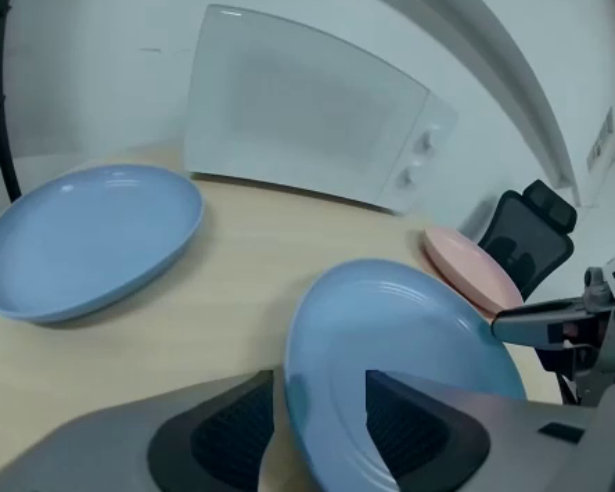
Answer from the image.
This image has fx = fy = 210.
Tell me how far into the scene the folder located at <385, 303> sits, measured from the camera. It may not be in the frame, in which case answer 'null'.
null

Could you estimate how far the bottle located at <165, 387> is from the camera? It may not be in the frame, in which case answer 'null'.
null

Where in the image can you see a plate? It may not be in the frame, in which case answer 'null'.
<399, 349>

